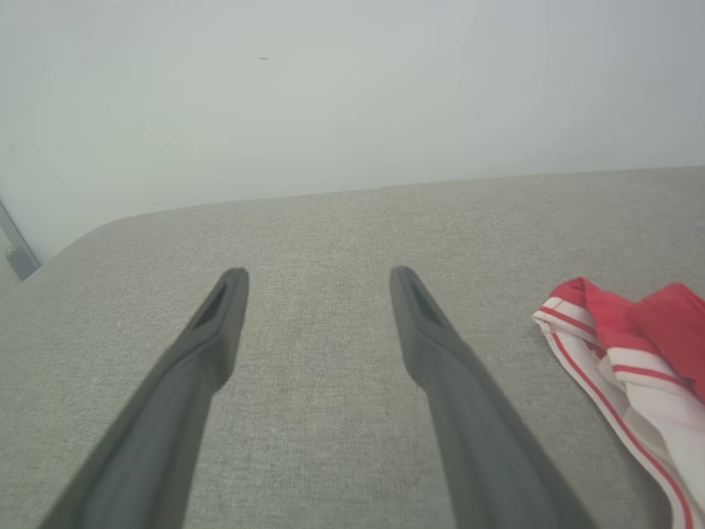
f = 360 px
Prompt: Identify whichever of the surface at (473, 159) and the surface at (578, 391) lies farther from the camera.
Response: the surface at (473, 159)

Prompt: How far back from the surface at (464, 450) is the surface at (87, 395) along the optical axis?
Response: 168 mm

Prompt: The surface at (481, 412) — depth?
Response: 65 mm

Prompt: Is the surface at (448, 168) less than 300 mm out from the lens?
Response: no

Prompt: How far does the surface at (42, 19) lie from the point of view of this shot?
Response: 517 mm

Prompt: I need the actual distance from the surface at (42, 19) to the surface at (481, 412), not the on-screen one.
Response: 813 mm

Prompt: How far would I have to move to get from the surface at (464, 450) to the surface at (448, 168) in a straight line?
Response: 660 mm

